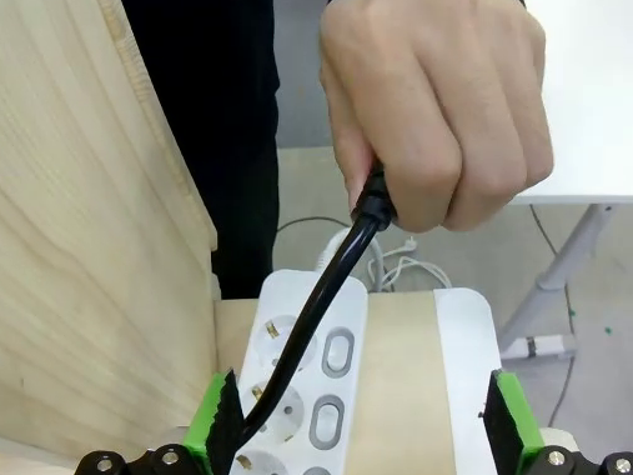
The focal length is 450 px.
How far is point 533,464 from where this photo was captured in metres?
0.082

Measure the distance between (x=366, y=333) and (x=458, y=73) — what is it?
0.209m

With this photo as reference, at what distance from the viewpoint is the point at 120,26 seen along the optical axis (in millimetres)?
198

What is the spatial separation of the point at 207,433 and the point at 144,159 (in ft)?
0.556

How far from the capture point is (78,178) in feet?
0.504

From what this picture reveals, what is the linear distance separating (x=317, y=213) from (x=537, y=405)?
0.943m

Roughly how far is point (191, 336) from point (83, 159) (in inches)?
5.57

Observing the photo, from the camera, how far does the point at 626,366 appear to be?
113.8 centimetres

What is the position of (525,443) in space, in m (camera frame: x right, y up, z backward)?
(0.050, -0.050, -0.094)

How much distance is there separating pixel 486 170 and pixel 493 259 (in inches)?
53.96

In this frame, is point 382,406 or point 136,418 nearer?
point 136,418

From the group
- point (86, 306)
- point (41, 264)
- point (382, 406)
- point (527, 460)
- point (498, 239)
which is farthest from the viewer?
point (498, 239)

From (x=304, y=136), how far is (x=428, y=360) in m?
1.560

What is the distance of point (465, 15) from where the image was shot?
131mm

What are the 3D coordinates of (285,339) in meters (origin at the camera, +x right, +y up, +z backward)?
(-0.019, -0.062, -0.272)

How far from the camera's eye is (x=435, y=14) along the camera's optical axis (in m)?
0.132

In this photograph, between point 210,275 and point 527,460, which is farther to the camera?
point 210,275

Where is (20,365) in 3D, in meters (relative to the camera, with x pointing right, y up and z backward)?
(-0.081, -0.034, -0.101)

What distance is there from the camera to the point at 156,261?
9.05 inches

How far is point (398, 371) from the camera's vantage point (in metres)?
0.287

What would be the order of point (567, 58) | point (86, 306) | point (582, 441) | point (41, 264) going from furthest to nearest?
point (582, 441), point (567, 58), point (86, 306), point (41, 264)

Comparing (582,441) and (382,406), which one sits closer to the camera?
(382,406)

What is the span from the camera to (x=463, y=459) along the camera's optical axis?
9.84 inches
